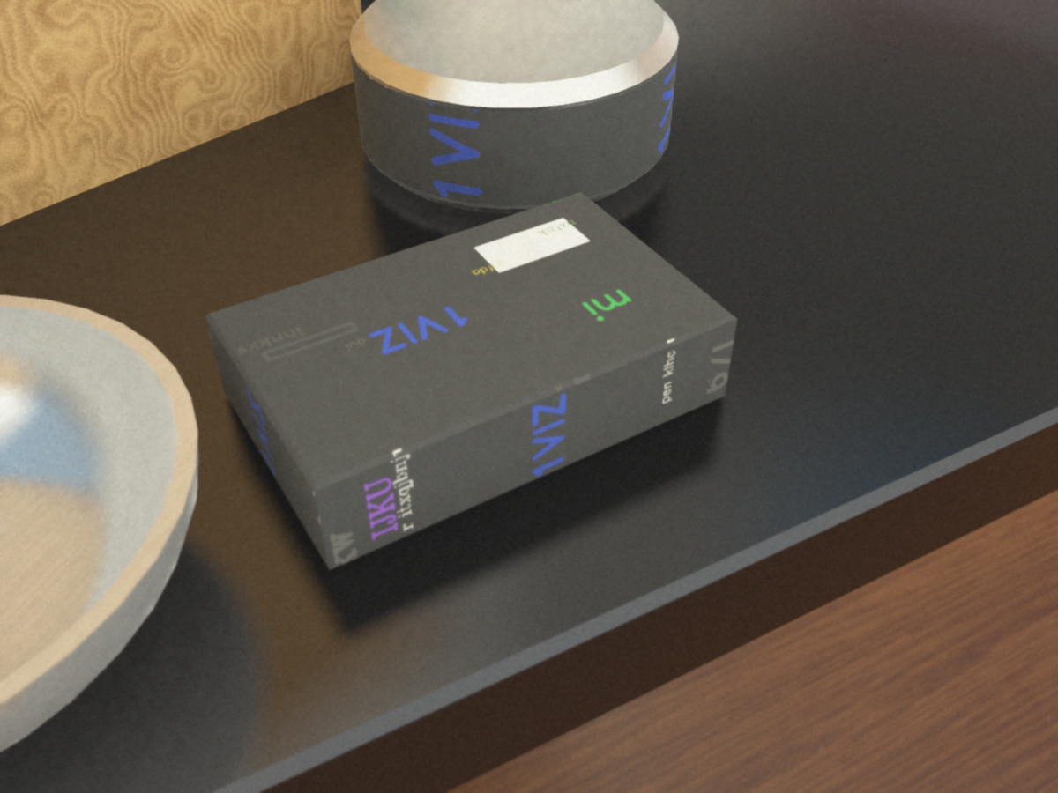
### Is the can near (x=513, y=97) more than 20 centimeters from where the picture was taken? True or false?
True

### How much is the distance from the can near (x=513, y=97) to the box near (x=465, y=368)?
8.4 centimeters

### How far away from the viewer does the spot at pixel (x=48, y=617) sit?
17.1 centimeters

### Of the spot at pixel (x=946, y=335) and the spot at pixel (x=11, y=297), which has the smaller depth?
The spot at pixel (x=11, y=297)

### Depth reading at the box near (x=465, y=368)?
19.0 centimeters

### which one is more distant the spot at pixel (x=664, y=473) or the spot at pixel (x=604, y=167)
The spot at pixel (x=604, y=167)

